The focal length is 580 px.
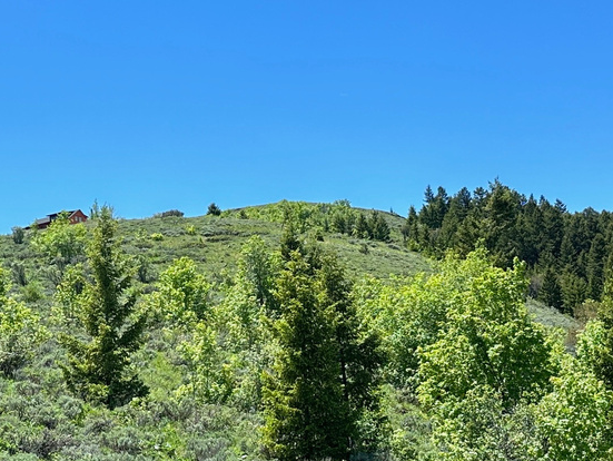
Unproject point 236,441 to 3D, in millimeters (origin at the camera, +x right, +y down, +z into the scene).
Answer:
(-2433, 7357, 19635)

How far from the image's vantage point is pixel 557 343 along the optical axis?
25624mm

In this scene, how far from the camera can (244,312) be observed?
35.1 meters

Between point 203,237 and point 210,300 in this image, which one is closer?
point 210,300

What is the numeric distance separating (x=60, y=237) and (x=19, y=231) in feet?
58.0

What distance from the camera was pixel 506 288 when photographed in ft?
82.6

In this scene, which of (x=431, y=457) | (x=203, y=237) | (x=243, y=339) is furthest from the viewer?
(x=203, y=237)

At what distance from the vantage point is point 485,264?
147 ft

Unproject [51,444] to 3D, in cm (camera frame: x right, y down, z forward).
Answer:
(-732, 618, 1609)

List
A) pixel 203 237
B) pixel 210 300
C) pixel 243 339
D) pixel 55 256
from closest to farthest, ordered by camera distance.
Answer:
1. pixel 243 339
2. pixel 210 300
3. pixel 55 256
4. pixel 203 237

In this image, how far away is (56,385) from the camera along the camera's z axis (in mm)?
23787

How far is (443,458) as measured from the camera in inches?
692

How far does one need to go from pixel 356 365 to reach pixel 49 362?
1547 centimetres

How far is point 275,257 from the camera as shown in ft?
139

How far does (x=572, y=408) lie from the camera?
1793 cm

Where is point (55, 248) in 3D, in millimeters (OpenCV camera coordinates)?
(-24830, 1975, 57123)

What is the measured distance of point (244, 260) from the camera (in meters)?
45.2

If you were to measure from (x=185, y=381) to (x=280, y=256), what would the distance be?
1472 centimetres

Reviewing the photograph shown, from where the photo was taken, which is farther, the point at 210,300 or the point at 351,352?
the point at 210,300

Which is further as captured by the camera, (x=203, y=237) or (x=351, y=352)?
(x=203, y=237)

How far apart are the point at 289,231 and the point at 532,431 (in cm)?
1996

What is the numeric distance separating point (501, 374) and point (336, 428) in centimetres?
766

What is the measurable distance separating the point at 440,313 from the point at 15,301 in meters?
25.8
